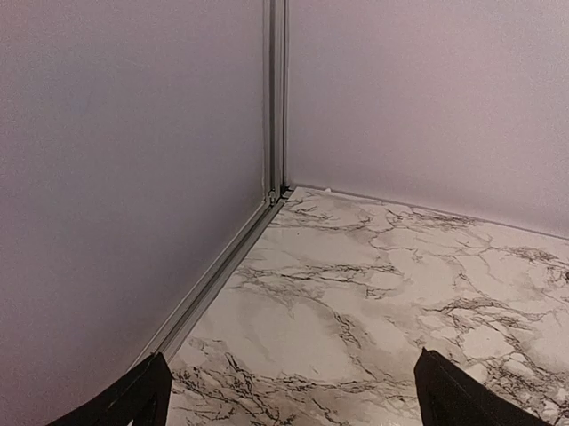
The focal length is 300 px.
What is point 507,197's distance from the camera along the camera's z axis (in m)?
0.41

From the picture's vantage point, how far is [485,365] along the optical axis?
0.670 feet

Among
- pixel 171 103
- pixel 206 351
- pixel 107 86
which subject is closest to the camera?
pixel 107 86

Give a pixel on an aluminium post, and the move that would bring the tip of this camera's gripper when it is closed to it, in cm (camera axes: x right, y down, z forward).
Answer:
(276,98), offset (-2.2, -24.7, 36.1)

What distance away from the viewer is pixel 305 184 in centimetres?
52.9

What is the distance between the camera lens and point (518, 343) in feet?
0.71

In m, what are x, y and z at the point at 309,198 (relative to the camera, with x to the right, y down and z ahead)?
(0.030, -0.032, 0.460)

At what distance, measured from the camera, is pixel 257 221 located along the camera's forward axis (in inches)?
17.32

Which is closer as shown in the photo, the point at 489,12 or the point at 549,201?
the point at 489,12

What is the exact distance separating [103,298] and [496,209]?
1.818 feet

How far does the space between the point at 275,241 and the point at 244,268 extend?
0.195 ft

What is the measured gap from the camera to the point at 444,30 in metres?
0.33

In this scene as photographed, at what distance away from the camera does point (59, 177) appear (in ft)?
0.51

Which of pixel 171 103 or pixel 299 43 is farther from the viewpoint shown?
pixel 299 43

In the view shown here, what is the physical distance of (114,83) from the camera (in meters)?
0.18

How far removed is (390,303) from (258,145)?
1.020 ft

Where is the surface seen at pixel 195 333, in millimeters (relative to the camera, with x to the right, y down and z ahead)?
(-84, 101, 243)

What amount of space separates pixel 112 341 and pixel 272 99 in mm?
402
